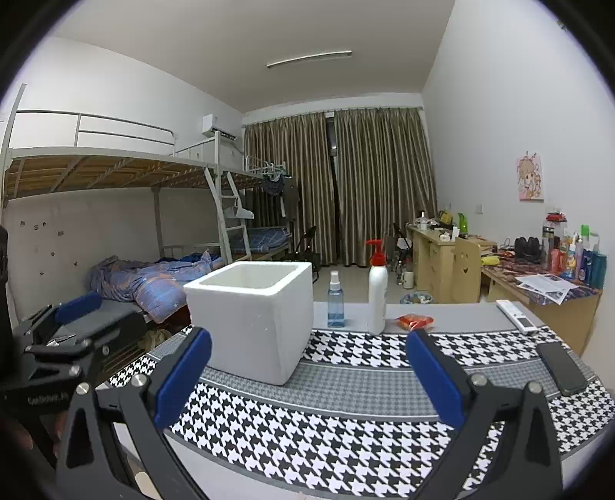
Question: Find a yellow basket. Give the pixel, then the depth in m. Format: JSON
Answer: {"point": null, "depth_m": null}

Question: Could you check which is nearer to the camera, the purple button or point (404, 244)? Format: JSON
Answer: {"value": null}

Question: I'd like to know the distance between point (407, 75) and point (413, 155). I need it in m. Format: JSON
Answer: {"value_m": 1.41}

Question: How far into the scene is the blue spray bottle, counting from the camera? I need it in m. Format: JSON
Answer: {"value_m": 0.52}

